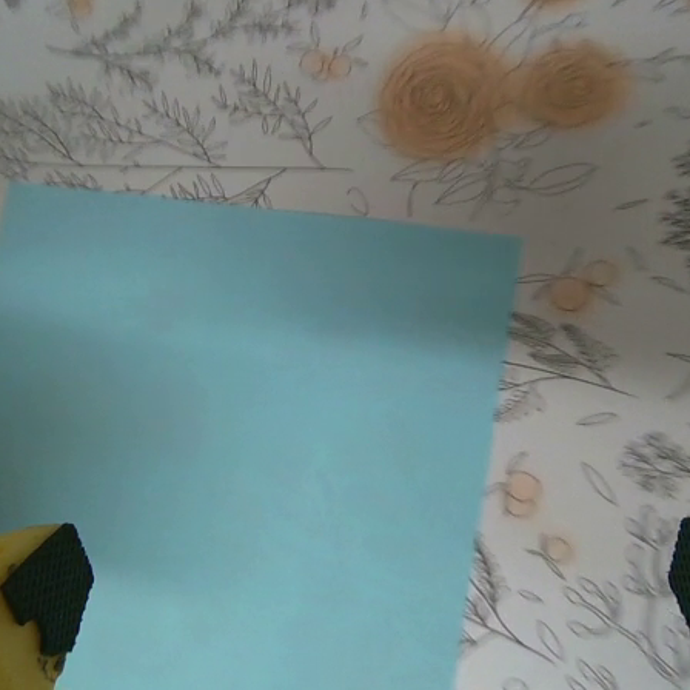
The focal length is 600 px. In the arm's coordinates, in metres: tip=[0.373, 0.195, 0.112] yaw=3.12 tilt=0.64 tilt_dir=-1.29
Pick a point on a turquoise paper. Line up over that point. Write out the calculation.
Turquoise paper: at (248, 396)
Going straight down, the gripper lands at: (446, 486)
Gap right in the picture ~ -0.065 m
Gap up in the picture ~ 0.029 m
Picture right, in the arm's axes = (cos(yaw), sin(yaw)) = (cos(3.12), sin(3.12)) = (-1.000, 0.022)
Picture up, in the arm's axes = (-sin(yaw), cos(yaw)) = (-0.022, -1.000)
Move = gap right * picture right + gap up * picture up = -0.065 * (-1.000, 0.022) + 0.029 * (-0.022, -1.000) = (0.064, -0.030) m
Goal = tip + move = (0.373, 0.195) + (0.064, -0.030) = (0.437, 0.165) m
Distance to move = sqrt(0.064**2 + (-0.030)**2) = 0.071 m
Lined up to begin with (within 0.02 m)? 0.071 >= 0.02, so no
